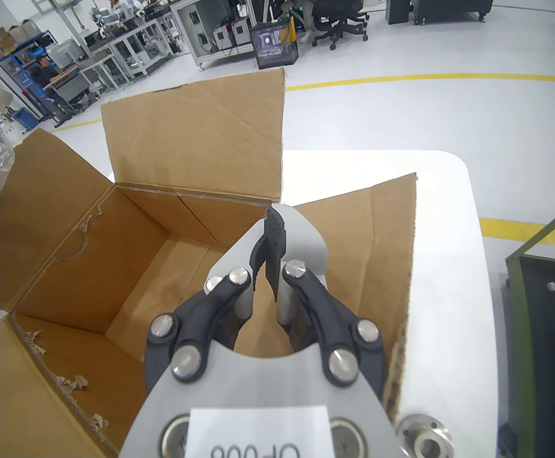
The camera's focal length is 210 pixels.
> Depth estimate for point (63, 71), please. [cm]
Roughly 384.2 cm from the viewpoint.
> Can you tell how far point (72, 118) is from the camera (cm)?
I'd say 395.4 cm.
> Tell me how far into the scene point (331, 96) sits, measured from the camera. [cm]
176.2 cm or so.
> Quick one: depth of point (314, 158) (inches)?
That's 18.4 in.
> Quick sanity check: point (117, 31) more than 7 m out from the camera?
no
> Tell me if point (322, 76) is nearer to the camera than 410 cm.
yes
